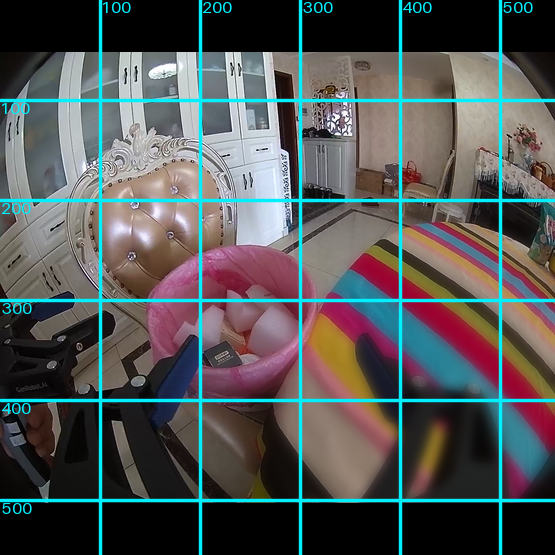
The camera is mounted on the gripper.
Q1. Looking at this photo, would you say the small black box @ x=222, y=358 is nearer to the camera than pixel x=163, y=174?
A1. Yes

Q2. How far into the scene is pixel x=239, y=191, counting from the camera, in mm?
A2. 1514 mm.

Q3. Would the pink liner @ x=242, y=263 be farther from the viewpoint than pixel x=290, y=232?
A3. No

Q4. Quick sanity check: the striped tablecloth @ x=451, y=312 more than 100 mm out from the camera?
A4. Yes

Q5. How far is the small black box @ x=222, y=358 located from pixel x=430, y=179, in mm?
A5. Roughly 4199 mm in a straight line.

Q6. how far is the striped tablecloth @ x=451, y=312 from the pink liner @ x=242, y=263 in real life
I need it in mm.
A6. My estimate is 370 mm.

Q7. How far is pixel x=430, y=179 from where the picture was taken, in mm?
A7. It's 2784 mm away.

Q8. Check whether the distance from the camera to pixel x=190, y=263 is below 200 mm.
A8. No

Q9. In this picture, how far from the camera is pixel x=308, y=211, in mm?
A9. Its depth is about 2703 mm.

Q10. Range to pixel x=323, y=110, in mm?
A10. Pixel x=323, y=110 sits about 2527 mm away.

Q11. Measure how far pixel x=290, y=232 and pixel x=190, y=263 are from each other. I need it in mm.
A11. Roughly 1996 mm in a straight line.

